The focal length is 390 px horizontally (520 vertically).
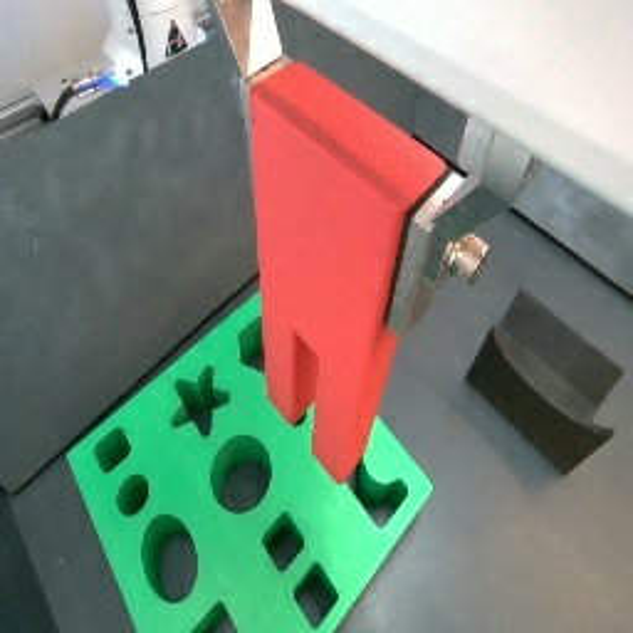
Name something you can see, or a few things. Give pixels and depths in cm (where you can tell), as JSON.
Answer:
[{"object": "red block", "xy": [322, 273], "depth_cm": 14.4}, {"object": "green board", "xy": [236, 508]}]

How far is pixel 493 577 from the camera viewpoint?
1.131 feet

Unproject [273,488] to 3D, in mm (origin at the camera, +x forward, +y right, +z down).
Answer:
(329, -30, 108)

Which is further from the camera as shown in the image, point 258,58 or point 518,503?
point 518,503

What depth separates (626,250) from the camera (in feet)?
1.575

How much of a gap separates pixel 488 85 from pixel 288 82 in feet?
0.262

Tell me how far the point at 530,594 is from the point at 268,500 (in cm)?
24.1

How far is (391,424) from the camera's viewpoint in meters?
0.411

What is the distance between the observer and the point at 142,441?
0.345 metres

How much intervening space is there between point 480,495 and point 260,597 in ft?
0.736

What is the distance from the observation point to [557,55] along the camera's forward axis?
6.1 centimetres

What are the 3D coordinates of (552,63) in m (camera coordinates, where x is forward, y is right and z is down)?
(0.062, 0.039, -0.031)

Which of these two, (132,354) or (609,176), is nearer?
(609,176)

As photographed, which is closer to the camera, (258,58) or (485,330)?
(258,58)

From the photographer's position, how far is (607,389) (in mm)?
406

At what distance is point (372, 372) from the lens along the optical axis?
16.1 cm

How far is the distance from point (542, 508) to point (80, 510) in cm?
44.5

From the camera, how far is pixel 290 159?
0.129m
